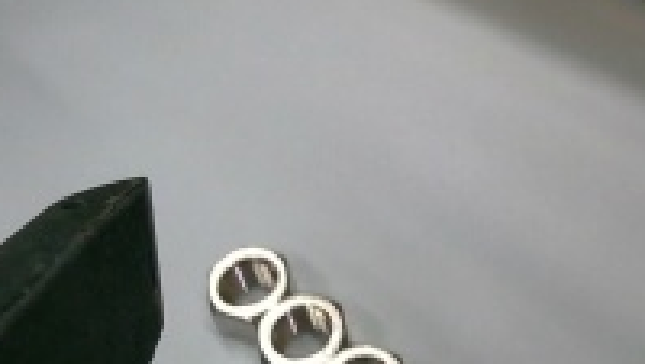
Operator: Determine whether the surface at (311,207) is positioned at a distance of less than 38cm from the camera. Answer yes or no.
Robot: Yes.
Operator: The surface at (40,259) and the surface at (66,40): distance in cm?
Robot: 23.0cm.
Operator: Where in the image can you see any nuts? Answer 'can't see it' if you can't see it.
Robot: (311,343)
